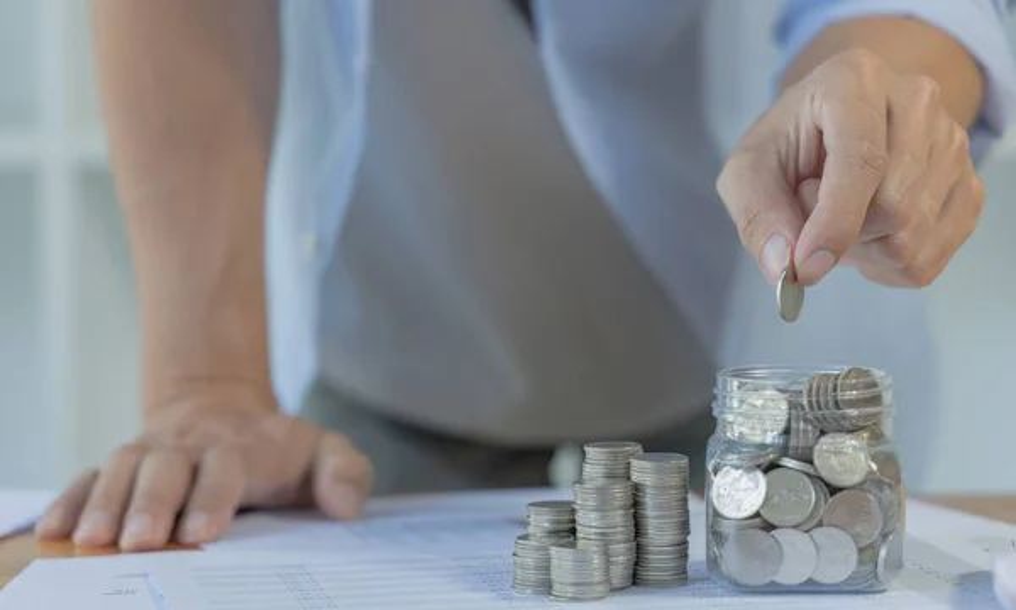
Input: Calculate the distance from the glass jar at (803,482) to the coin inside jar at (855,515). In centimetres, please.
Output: About 2.4 cm, straight-line.
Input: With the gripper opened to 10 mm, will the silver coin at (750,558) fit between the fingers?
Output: Nope.
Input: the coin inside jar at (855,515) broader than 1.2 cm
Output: Yep.
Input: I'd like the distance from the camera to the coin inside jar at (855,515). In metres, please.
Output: Looks like 0.776 m.
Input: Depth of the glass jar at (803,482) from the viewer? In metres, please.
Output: About 0.776 m.
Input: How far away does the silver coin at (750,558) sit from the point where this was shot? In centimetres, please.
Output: Approximately 78.2 cm.
